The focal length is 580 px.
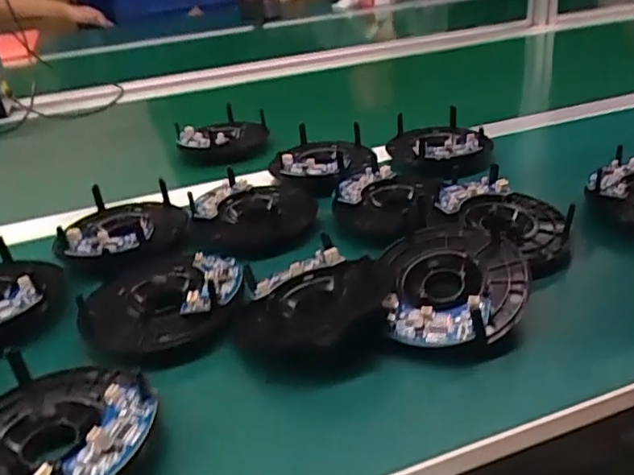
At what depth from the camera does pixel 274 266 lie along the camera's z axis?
436 millimetres

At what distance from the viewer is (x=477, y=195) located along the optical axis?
0.44 metres

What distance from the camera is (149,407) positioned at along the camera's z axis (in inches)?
10.91

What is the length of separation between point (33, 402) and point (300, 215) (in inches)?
9.11

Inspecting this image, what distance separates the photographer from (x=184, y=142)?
643mm

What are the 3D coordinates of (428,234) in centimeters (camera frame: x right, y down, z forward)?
(7.6, -0.2, 38.6)

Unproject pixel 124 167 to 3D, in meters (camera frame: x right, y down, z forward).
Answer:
(-0.214, -0.078, 0.655)

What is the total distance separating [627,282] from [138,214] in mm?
383

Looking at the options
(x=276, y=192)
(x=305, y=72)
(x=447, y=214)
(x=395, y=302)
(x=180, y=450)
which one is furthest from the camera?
(x=305, y=72)

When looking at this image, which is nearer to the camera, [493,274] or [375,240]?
[493,274]

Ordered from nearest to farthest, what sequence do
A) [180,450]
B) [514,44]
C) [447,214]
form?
1. [180,450]
2. [447,214]
3. [514,44]

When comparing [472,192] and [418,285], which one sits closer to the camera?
[418,285]

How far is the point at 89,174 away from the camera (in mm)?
668

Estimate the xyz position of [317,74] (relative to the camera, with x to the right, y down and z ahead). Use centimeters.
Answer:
(0.2, -31.6, 112.0)

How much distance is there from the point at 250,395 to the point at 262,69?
2.978 ft

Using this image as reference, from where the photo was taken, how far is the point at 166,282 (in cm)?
39.1

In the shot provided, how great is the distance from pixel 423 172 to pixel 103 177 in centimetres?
36.1

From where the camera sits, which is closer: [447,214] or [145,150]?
[447,214]

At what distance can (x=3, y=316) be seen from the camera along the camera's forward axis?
36.5cm

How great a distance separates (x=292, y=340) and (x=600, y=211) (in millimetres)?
266

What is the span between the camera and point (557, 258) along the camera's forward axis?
1.275ft

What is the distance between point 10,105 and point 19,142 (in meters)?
0.14

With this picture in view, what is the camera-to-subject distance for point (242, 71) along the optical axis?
43.14 inches
